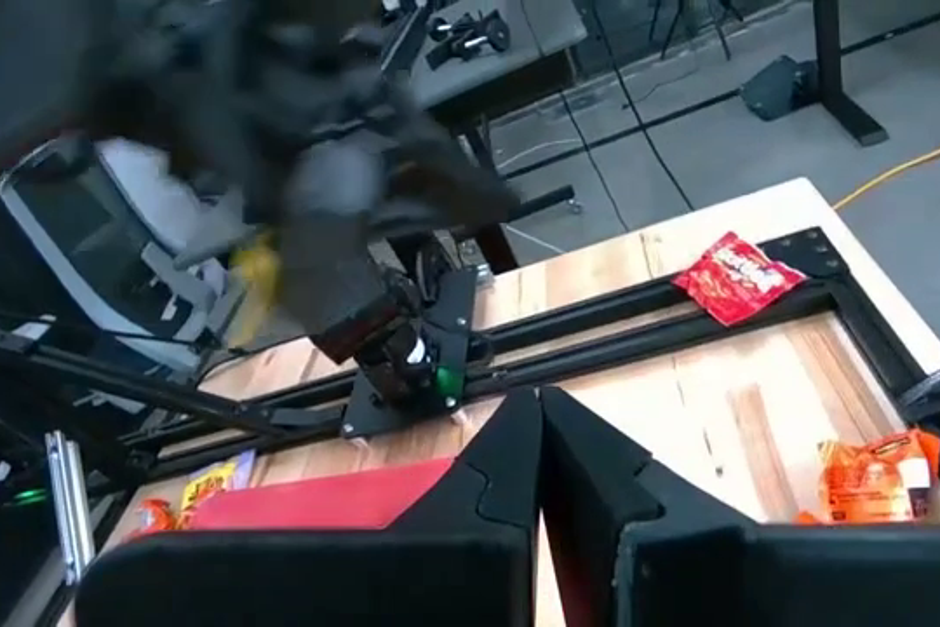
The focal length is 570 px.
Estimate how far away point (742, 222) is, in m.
0.54
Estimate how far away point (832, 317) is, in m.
0.42
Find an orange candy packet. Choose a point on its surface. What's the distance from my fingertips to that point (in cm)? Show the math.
Where the fingertips would meet: at (544, 409), depth ~ 10.9 cm
Orange candy packet: at (879, 476), depth ~ 29.9 cm
Forward = object depth - fingertip depth = 29.9 - 10.9 = 19.0 cm
Right of the fingertips ~ 19.8 cm
Down from the fingertips ~ 6.9 cm
Distance = sqrt(forward**2 + right**2 + down**2) = sqrt(19.0**2 + 19.8**2 + 6.9**2) = 28.3 cm
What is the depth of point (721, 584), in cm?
3.9
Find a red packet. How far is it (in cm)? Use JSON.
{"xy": [735, 279], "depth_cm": 44.9}
